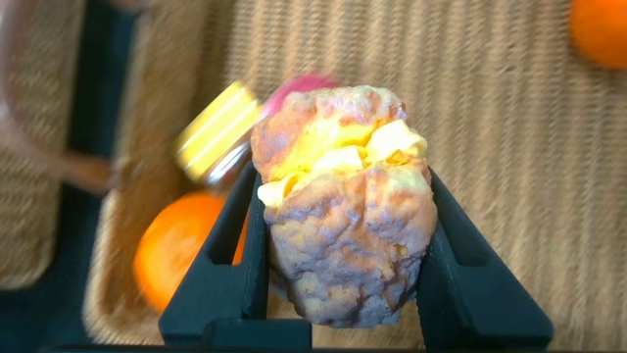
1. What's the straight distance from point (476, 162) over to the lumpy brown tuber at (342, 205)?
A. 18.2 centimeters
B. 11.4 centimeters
A.
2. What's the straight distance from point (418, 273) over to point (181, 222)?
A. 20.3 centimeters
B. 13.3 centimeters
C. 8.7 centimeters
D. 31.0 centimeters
B.
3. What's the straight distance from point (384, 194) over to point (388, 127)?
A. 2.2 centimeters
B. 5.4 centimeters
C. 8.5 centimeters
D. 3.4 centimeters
A.
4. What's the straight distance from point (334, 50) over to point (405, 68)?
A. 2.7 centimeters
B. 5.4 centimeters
B.
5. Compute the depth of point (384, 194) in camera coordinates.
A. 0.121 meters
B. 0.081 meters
B.
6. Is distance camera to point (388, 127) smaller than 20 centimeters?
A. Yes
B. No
A.
